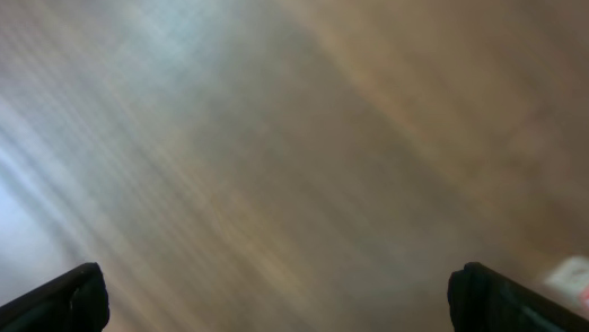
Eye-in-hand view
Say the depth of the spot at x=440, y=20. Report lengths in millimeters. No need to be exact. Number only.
286

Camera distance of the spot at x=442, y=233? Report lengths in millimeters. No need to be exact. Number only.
295

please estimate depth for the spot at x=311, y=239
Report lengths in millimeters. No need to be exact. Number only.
283

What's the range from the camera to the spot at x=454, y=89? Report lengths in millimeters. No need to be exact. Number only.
290

